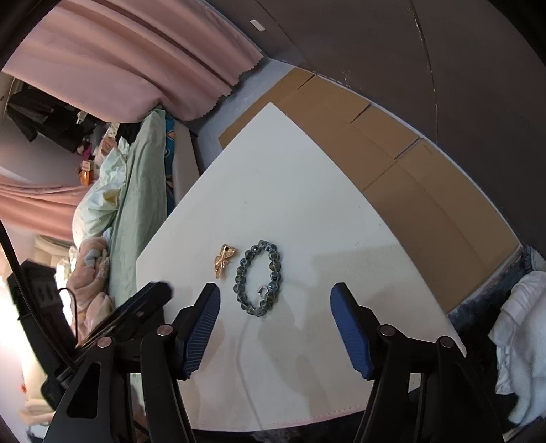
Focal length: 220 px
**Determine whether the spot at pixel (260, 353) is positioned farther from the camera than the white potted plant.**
I don't see any white potted plant in this image.

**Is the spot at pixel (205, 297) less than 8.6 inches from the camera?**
Yes.

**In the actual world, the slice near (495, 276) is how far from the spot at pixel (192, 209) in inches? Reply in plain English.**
I can't answer that: there isn't a slice in the photo.

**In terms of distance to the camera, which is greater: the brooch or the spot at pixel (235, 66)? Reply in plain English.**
Of the brooch and the spot at pixel (235, 66), the more distant from the viewpoint is the spot at pixel (235, 66).

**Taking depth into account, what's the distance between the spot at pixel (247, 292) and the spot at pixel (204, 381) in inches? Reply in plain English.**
The real-world distance between the spot at pixel (247, 292) and the spot at pixel (204, 381) is approximately 5 inches.

